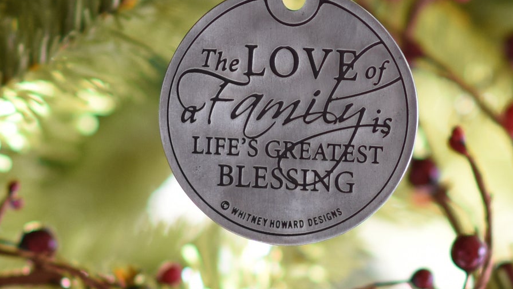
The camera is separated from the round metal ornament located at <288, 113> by 11.5 in.
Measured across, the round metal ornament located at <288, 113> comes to 2.6 in.
